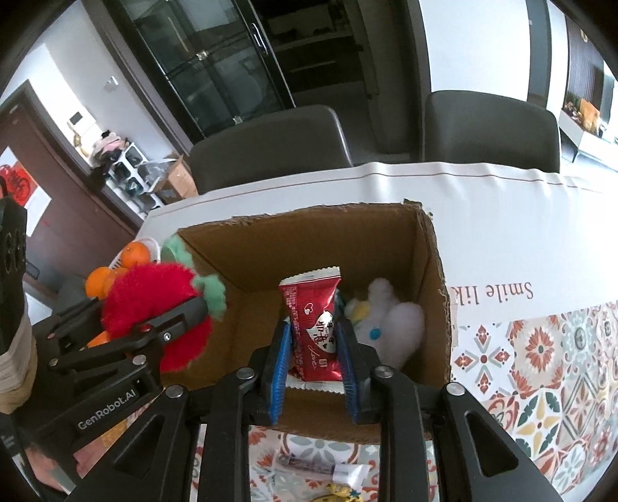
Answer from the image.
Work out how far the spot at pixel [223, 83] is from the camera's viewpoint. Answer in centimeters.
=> About 98.7 cm.
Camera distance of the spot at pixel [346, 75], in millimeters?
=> Estimated at 2165 mm.
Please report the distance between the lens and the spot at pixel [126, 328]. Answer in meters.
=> Maybe 0.098 m.
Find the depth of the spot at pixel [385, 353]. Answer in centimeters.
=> It's about 16.6 cm away.
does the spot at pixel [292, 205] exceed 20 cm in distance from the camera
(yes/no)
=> Yes.
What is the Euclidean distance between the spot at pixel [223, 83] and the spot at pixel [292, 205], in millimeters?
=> That's roughly 1189 mm.
